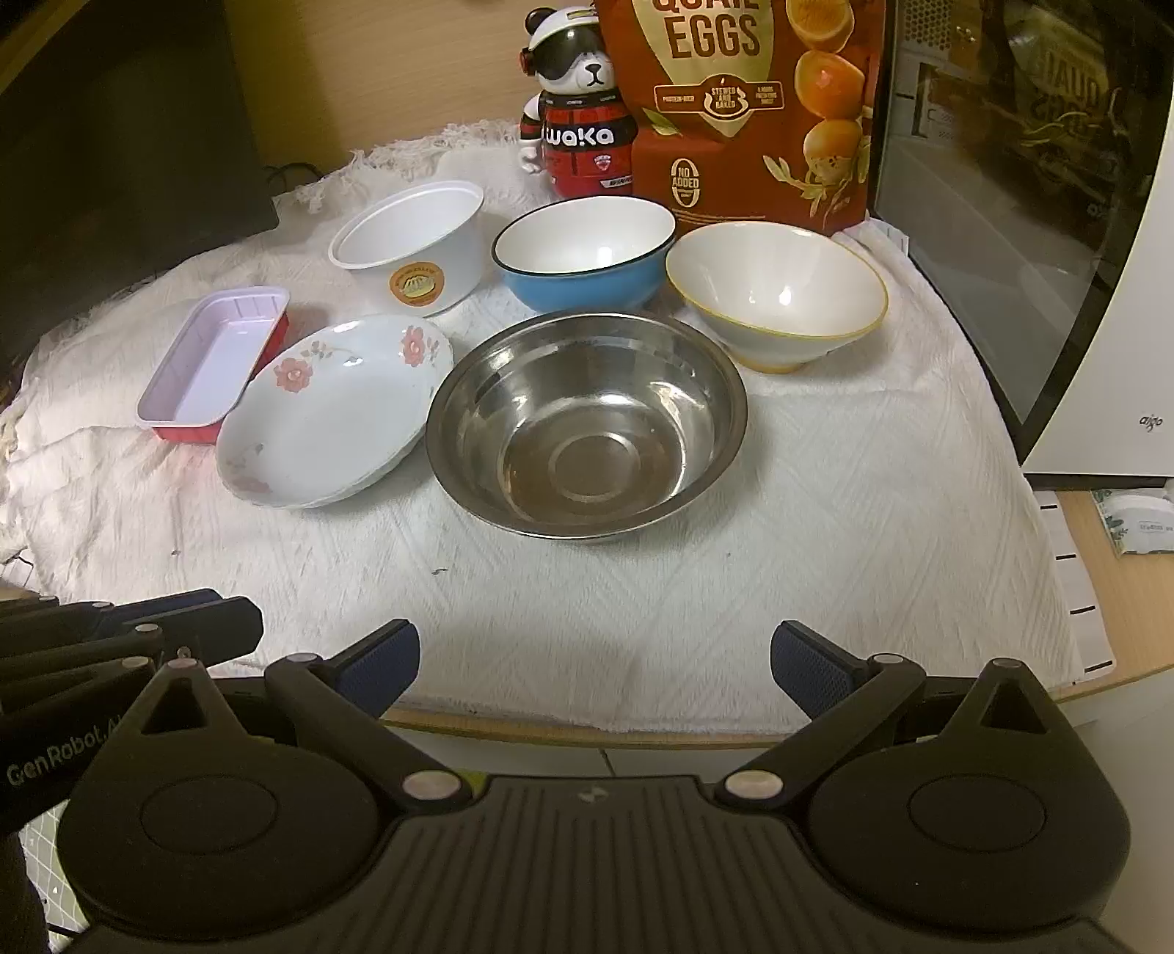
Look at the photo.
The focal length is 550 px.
Q: To blur out the white bowl located at <780, 296> for privacy, which half of the image should I blur, right or left?
[1] left
[2] right
A: 2
Q: Stitching this image onto the right end of a panorama, would the white bowl located at <780, 296> sit nearer the stitch line than the far edge?
[1] yes
[2] no
A: 2
